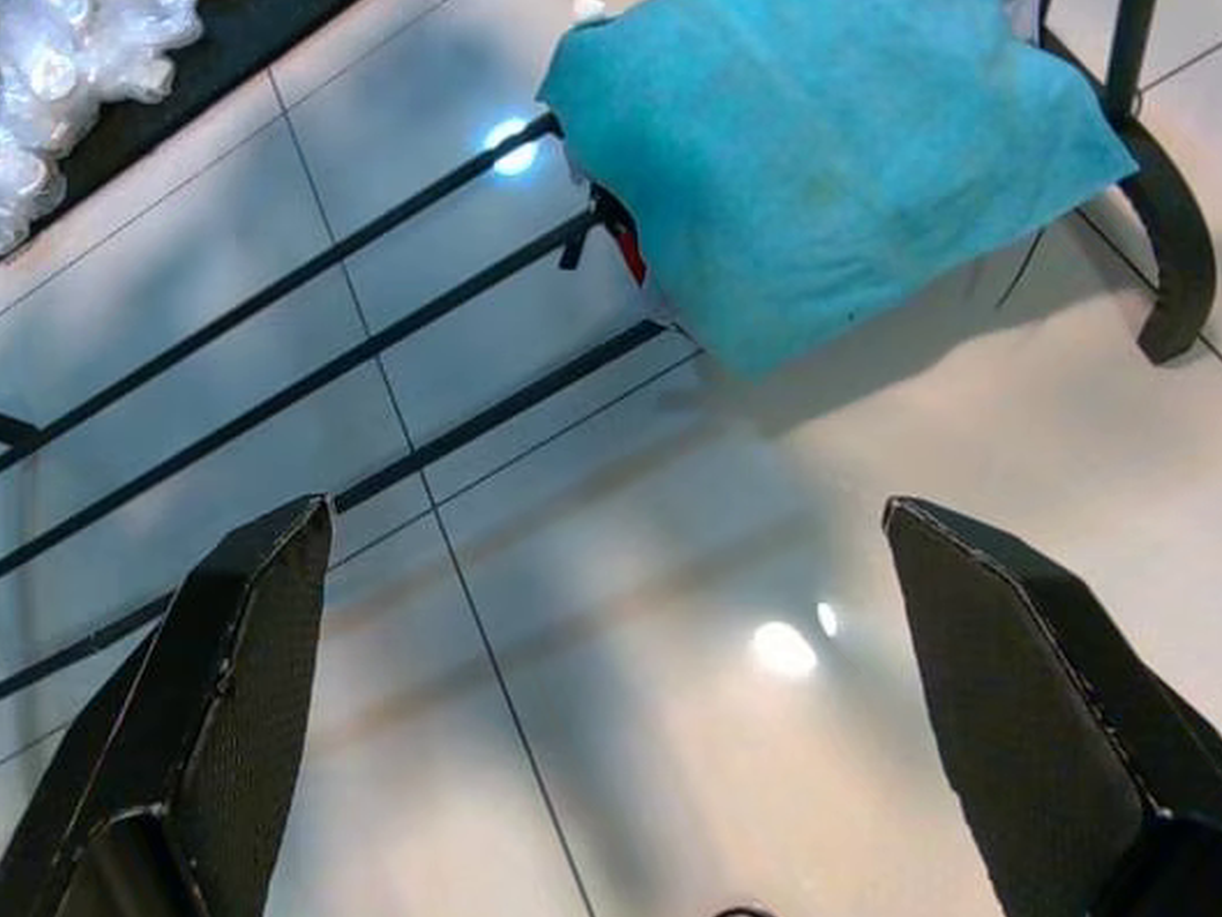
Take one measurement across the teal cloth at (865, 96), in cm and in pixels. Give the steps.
Real span ~ 25.4 cm
Opposite edges: (636, 219), (1005, 22)
Span in the image = sqrt((1005 - 636)**2 + (219 - 22)**2) = 418 px
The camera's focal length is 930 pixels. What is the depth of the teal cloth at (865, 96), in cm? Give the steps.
Depth = focal length * real span / span in the image = 930 * 25.4 / 418 = 56.5 cm
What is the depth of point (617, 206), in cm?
67.3
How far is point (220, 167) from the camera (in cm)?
105.2
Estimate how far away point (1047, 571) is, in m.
0.089
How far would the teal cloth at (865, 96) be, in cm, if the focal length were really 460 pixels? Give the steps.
Depth = focal length * real span / span in the image = 460 * 25.4 / 418 = 28.0 cm
